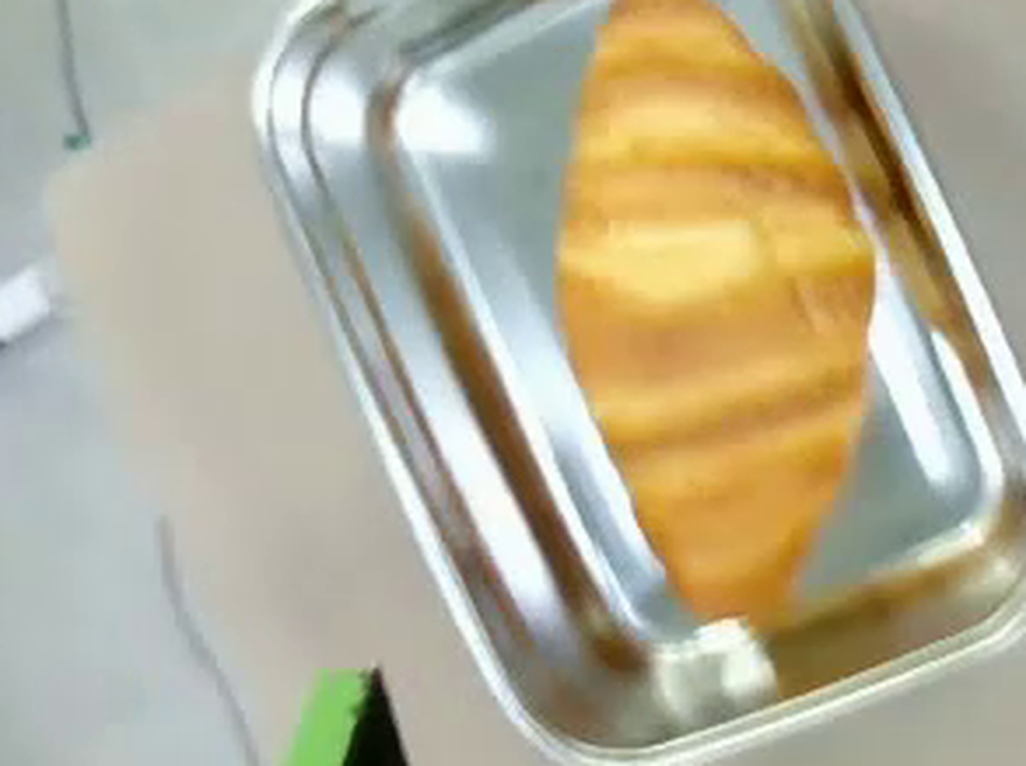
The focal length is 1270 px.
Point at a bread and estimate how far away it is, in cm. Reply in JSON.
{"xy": [709, 323], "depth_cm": 25.9}
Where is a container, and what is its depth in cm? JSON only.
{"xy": [362, 64], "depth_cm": 28.4}
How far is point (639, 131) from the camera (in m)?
0.26
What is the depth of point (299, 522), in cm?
33.7
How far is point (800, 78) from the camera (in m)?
0.29
